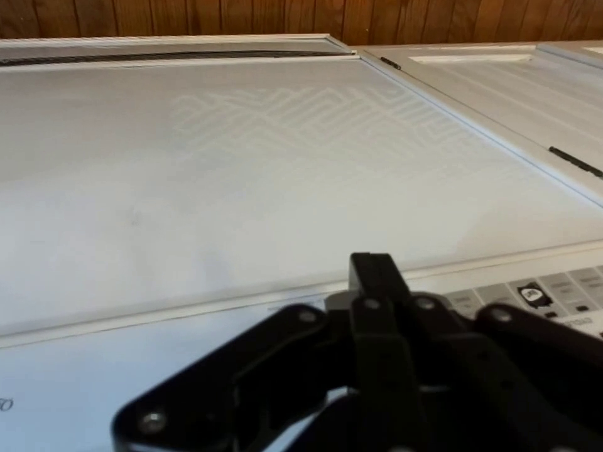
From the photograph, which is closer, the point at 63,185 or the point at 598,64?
the point at 63,185

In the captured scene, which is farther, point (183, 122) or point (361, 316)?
point (183, 122)

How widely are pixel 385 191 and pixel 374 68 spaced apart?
0.36 metres

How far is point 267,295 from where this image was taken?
0.711 feet

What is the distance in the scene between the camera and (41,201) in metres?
0.29

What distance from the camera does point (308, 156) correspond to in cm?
37.0

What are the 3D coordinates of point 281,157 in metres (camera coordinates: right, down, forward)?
(-0.016, -0.054, 0.365)

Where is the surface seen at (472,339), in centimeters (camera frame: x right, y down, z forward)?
(3.8, 2.5, 10.4)

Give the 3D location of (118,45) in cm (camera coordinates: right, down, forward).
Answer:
(-26.1, -25.7, 65.1)

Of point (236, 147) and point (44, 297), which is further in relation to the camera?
point (236, 147)

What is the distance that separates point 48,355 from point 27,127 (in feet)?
0.96

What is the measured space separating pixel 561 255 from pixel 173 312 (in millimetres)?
208

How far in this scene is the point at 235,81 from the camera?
54.4cm

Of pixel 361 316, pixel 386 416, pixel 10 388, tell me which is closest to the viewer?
pixel 386 416

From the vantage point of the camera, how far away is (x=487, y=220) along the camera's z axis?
11.60 inches

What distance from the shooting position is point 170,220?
279mm

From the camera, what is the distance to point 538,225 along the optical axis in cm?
29.2

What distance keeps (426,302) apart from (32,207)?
0.26 m

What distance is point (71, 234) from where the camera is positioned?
260 mm

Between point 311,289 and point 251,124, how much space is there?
244 mm

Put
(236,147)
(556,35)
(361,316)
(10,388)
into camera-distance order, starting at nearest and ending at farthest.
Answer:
(361,316), (10,388), (236,147), (556,35)

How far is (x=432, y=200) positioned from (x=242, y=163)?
0.14 metres

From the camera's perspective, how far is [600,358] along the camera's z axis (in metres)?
0.10
